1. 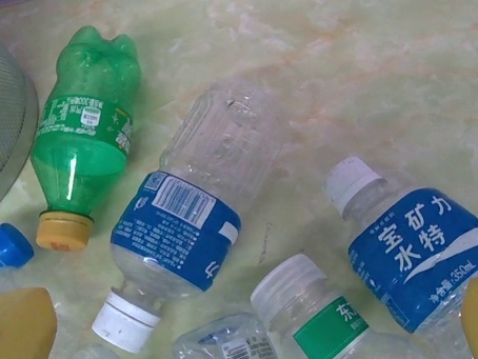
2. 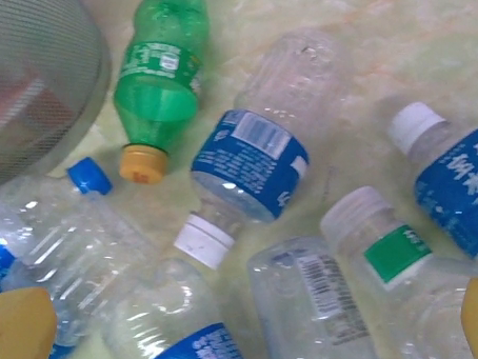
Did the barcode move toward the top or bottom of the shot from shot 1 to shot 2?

top

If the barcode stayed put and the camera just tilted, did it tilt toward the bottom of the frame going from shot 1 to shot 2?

yes

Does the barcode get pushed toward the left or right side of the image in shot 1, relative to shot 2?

left

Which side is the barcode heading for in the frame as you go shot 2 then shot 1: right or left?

left

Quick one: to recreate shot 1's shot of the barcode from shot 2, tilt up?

yes

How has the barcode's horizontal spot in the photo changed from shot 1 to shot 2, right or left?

right

